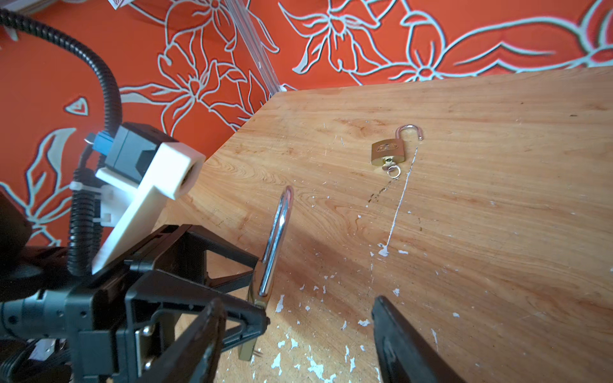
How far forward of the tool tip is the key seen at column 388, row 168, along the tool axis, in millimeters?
238
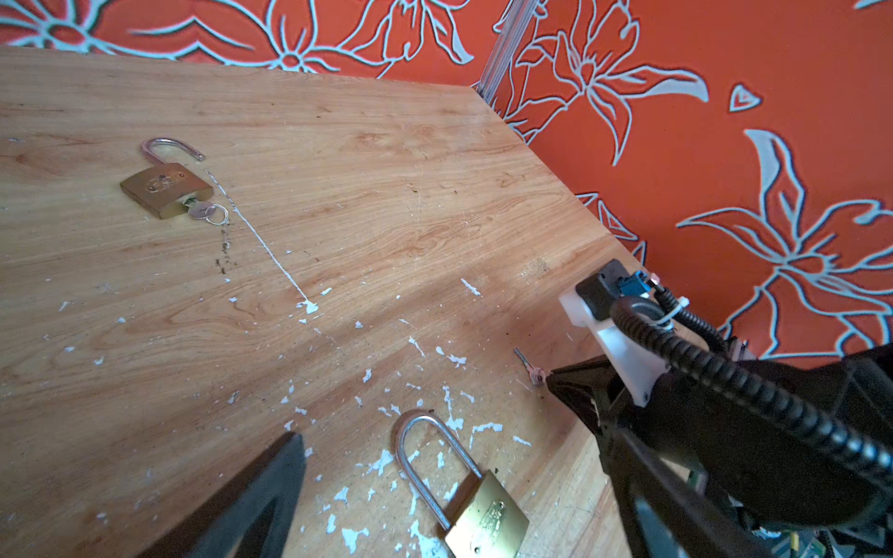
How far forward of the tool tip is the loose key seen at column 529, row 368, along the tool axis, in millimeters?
194
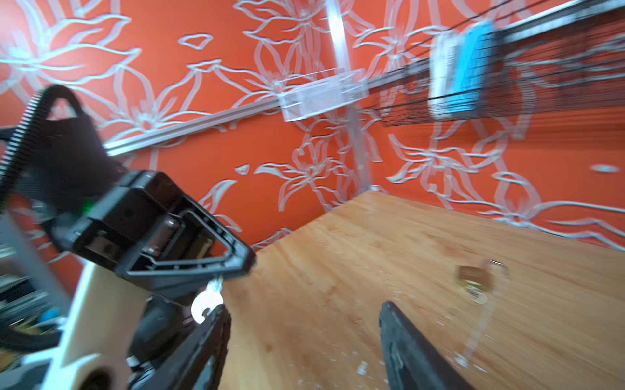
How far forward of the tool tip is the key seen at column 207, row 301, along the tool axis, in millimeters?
32
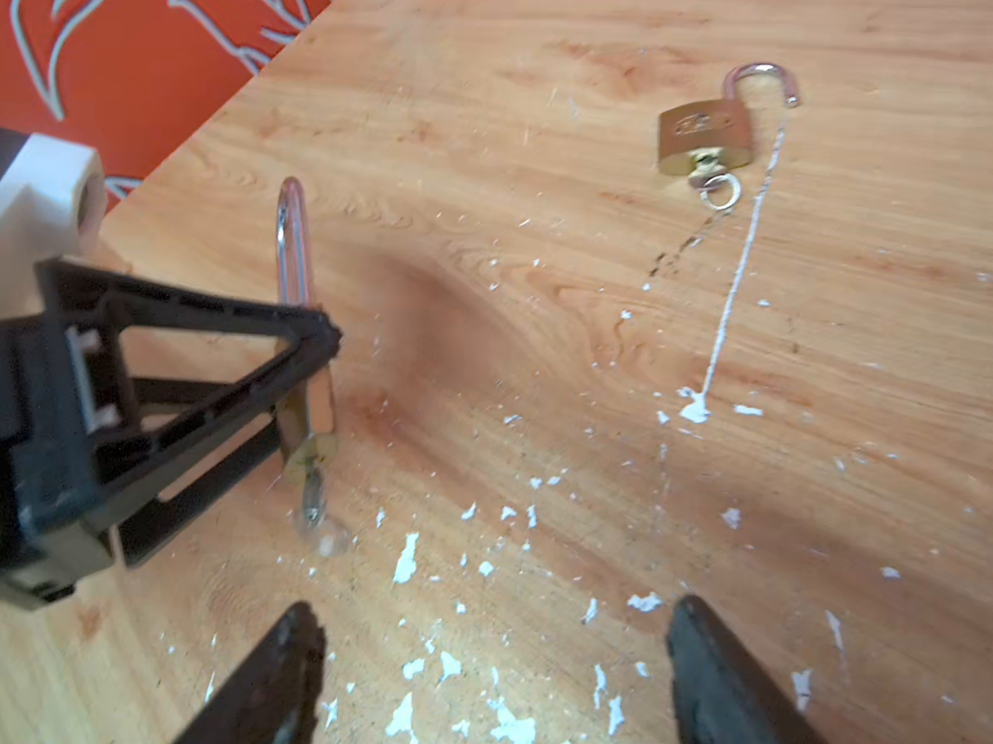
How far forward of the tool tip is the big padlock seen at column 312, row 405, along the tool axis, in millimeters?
84
